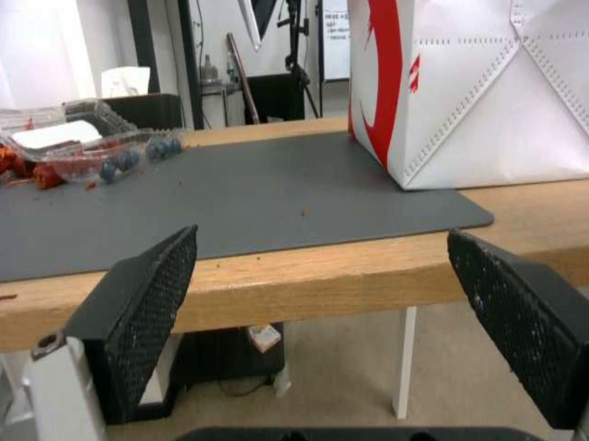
- Find how much deeper the spot at x=274, y=114 is than the spot at x=268, y=167 in this image. Use millimetres.
= 2246
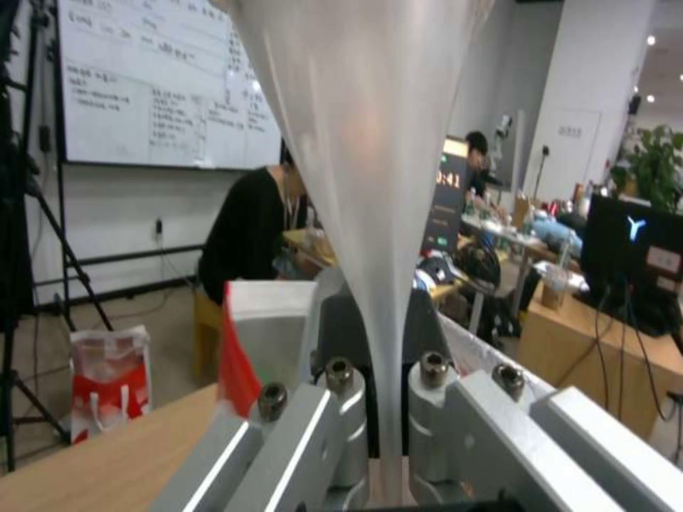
- Find how much deeper the spot at x=538, y=345 is than the spot at x=159, y=476 in this image. Use millimetres.
= 809
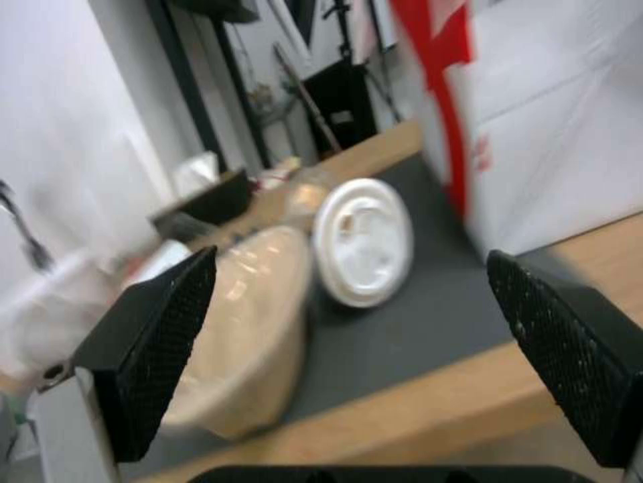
- Find how much deeper the spot at x=175, y=31 is than the bowl at x=254, y=321 in this image. Use millimetres.
= 571
